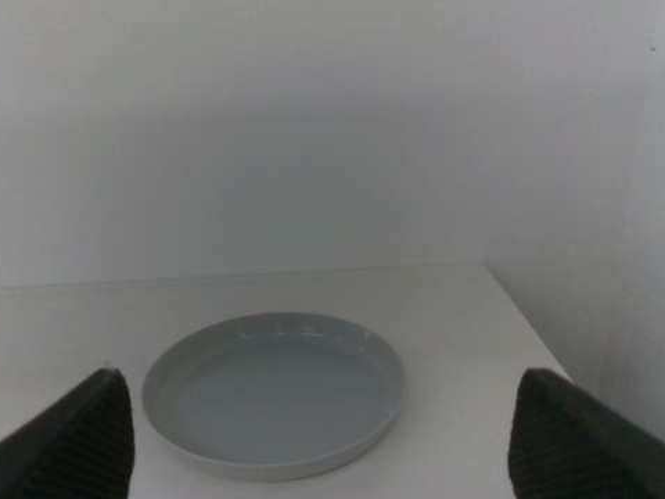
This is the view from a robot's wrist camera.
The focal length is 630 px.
Prompt: what depth is the grey bowl at pixel [277, 395] at
In inches, please. Number only.
Response: 17.9

Prompt: What's the camera's distance to the spot at pixel [365, 268] in inches? Number only.
Response: 26.5

Prompt: Checking: how far is the spot at pixel [524, 444] from the grey bowl at pixel [277, 395] in inches? Number only.
Response: 13.9

Prompt: How far apart, point to point, are the spot at pixel [437, 53] and the spot at pixel [642, 251] in inches? Number only.
Response: 11.1

Prompt: Say the depth of the spot at pixel [524, 444]. In inches, please. Number only.
Response: 4.6

